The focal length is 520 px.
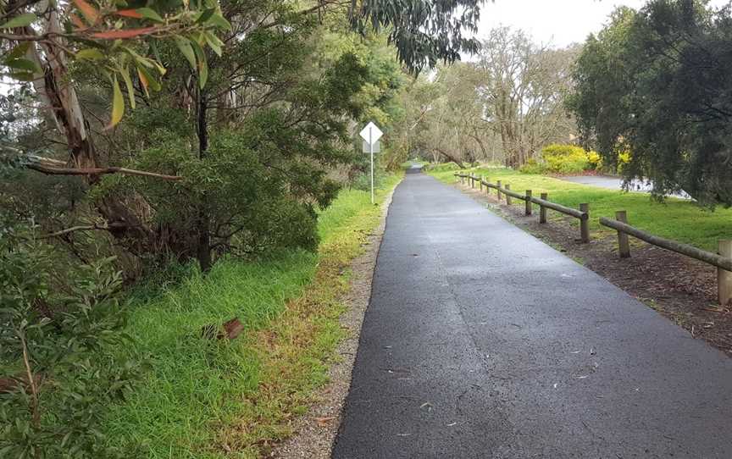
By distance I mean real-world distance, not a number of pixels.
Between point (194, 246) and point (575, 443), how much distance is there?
5615 mm

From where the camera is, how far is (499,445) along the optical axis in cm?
319

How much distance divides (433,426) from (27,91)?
3.22 meters

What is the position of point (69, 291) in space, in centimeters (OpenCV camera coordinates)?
(-254, 53, 449)

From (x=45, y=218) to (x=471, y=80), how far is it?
35.9 meters

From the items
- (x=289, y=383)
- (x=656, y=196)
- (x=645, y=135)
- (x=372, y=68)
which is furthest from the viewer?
(x=372, y=68)

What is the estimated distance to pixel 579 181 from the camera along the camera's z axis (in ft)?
86.1

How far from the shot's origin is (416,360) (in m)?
4.56

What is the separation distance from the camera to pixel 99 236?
728cm

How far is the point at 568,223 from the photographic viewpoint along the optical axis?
1234cm

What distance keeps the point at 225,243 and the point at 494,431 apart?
4944 mm

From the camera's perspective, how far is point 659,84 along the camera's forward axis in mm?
7730

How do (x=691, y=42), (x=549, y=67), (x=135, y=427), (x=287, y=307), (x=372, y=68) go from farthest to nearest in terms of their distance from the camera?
(x=549, y=67)
(x=372, y=68)
(x=691, y=42)
(x=287, y=307)
(x=135, y=427)

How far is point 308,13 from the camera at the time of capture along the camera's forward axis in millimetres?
7312

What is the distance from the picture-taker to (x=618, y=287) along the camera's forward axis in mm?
6688

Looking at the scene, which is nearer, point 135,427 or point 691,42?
point 135,427

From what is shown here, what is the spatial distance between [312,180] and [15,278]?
5473mm

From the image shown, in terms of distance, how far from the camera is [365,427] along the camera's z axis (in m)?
3.46

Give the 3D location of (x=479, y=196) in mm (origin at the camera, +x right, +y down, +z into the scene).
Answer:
(4660, -1334, 21453)

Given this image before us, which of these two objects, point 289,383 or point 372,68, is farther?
point 372,68

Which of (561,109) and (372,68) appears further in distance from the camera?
(561,109)

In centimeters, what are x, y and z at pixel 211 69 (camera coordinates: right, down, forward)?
(-177, -184, 602)

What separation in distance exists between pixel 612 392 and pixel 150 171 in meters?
4.50
